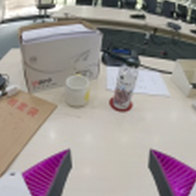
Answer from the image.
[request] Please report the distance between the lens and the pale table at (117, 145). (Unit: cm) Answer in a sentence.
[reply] The distance between the lens and the pale table at (117, 145) is 48.7 cm.
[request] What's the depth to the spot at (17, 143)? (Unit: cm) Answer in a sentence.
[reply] Measured from the camera, the spot at (17, 143) is 44.3 cm away.
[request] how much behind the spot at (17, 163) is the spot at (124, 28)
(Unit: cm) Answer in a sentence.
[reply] Taking the spot at (17, 163) as the reference, the spot at (124, 28) is farther away by 143.0 cm.
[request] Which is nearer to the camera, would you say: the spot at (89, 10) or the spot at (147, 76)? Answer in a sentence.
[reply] Weighing the spot at (89, 10) against the spot at (147, 76) for camera distance, the nearer is the spot at (147, 76).
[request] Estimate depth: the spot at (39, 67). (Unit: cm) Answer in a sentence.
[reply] The spot at (39, 67) has a depth from the camera of 57.2 cm.
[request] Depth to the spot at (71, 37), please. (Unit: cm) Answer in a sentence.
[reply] The estimated depth of the spot at (71, 37) from the camera is 55.3 cm.
